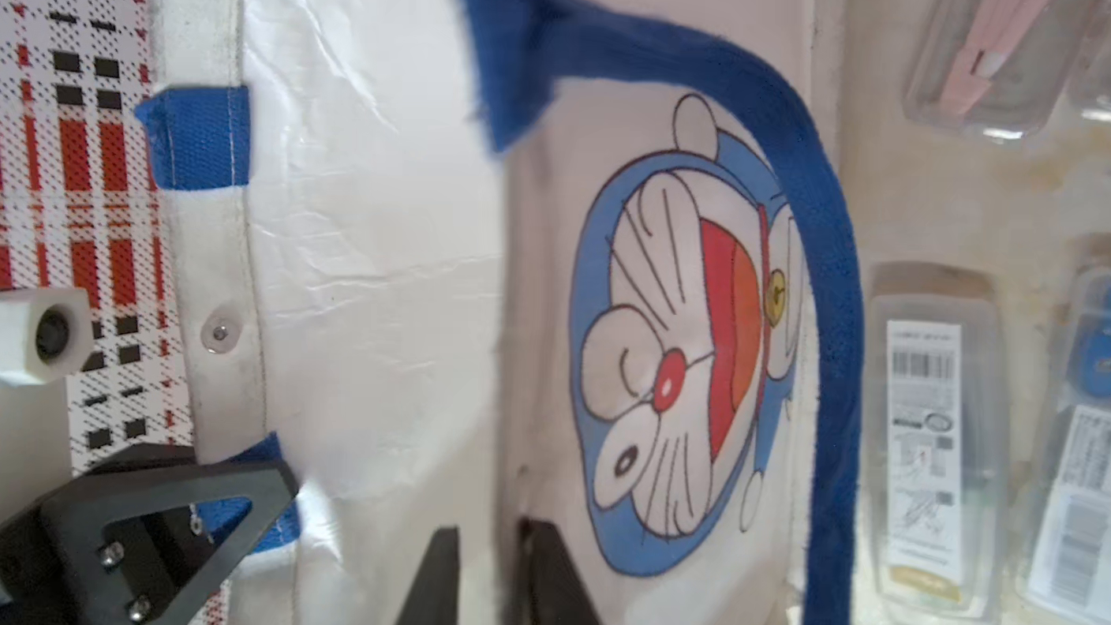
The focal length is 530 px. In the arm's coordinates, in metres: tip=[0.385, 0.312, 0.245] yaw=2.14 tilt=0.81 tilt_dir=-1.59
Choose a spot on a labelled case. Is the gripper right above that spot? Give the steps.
Labelled case: at (938, 397)
Spot straight below the gripper: (560, 512)
Gap right in the picture ≈ 0.060 m
Gap up in the picture ≈ -0.009 m, ignoring height (the point only appears above the landing spot because of the viewpoint)
Picture right, in the arm's axes = (cos(yaw), sin(yaw)) = (cos(2.14), sin(2.14)) = (-0.539, 0.842)
Picture up, in the arm's axes = (-sin(yaw), cos(yaw)) = (-0.842, -0.539)
Move = gap right * picture right + gap up * picture up = 0.060 * (-0.539, 0.842) + (-0.009) * (-0.842, -0.539) = (-0.025, 0.055) m
Goal = tip + move = (0.385, 0.312) + (-0.025, 0.055) = (0.360, 0.367) m
Distance to move = sqrt((-0.025)^2 + 0.055^2) = 0.060 m
Lined up (within 0.02 m)? 0.060 >= 0.02, so no
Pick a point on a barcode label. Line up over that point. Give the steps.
Barcode label: at (1086, 525)
Spot straight below the gripper: (560, 512)
Gap right in the picture ≈ 0.105 m
Gap up in the picture ≈ -0.048 m
Picture right, in the arm's axes = (cos(yaw), sin(yaw)) = (cos(2.14), sin(2.14)) = (-0.539, 0.842)
Picture up, in the arm's axes = (-sin(yaw), cos(yaw)) = (-0.842, -0.539)
Move = gap right * picture right + gap up * picture up = 0.105 * (-0.539, 0.842) + (-0.048) * (-0.842, -0.539) = (-0.016, 0.114) m
Goal = tip + move = (0.385, 0.312) + (-0.016, 0.114) = (0.369, 0.426) m
Distance to move = sqrt((-0.016)^2 + 0.114^2) = 0.115 m
Lined up before moving (within 0.02 m)? 0.115 >= 0.02, so no
